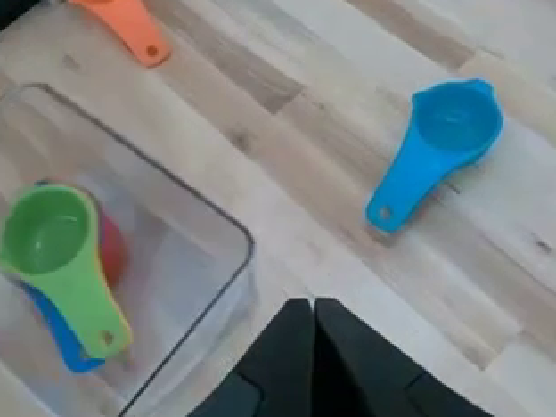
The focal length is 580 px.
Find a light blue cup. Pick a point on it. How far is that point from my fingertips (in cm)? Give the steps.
Where the fingertips would meet: pixel (312, 323), depth ≈ 10.9 cm
Light blue cup: pixel (441, 143), depth ≈ 44.4 cm
Ahead = object depth - fingertip depth = 44.4 - 10.9 = 33.5 cm
Right of the fingertips ≈ 13.1 cm
Down from the fingertips ≈ -8.1 cm
Distance = √(ahead² + right² + down²) = √(33.5² + 13.1² + (-8.1)²) = 36.9 cm
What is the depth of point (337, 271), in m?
0.444
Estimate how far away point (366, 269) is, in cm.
44.1
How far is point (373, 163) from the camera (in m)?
0.475
